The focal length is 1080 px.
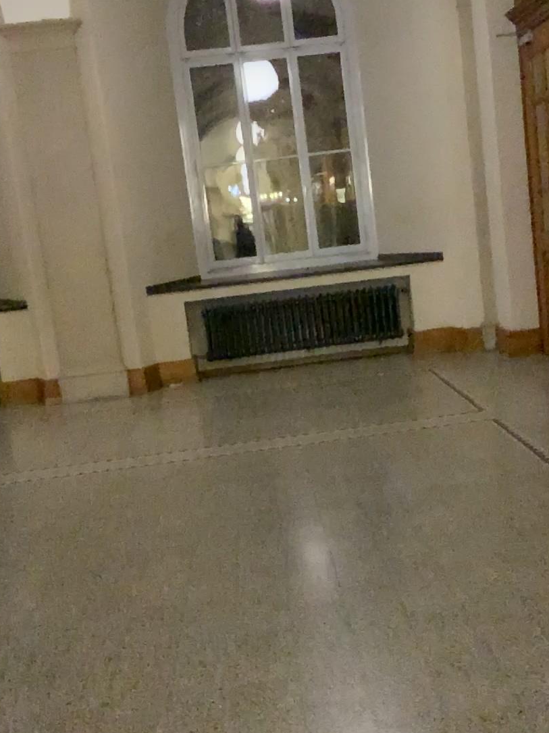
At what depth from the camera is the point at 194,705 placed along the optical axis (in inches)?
126

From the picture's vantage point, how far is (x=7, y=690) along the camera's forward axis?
3478 mm

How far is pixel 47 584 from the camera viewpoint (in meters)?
4.50

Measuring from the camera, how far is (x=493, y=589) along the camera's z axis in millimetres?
3818

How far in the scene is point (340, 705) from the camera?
308 cm
